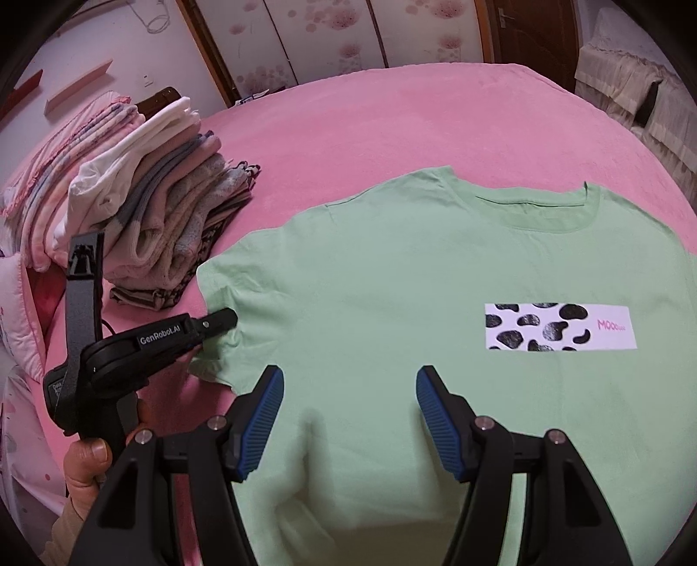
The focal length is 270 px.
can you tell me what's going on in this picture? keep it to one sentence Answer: a light green t-shirt is laid out on a pink-covered bed next to a pile of folded clothes, with a black gripper in front and a hand holding another gripper device at the left.
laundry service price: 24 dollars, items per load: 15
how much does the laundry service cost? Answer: 24 dollars
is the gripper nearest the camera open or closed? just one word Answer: open
Which would the camera see as farther away: the green shirt at 392,279 or the pink blanket at 392,109? Answer: pink blanket
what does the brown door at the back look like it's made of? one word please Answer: wood
